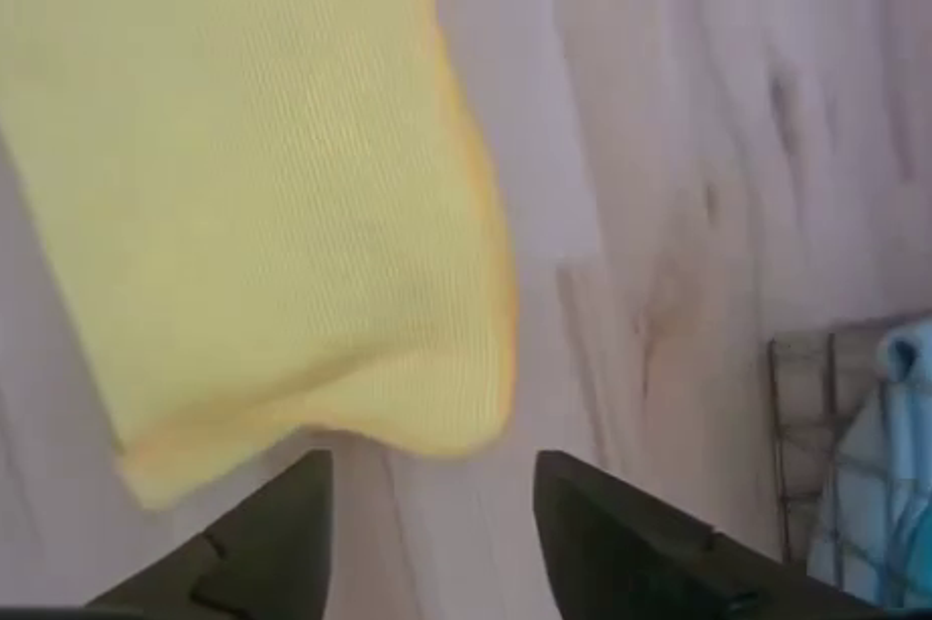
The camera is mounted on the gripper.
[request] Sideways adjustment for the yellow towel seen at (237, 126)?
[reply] That's 5.4 centimetres left.
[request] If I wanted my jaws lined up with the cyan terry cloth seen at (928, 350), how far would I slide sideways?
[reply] I'd say 13.3 centimetres right.
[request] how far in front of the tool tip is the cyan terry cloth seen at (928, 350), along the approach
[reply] Roughly 6.3 centimetres ahead of the tips.
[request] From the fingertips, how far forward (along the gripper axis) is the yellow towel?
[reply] Something like 12.4 centimetres.
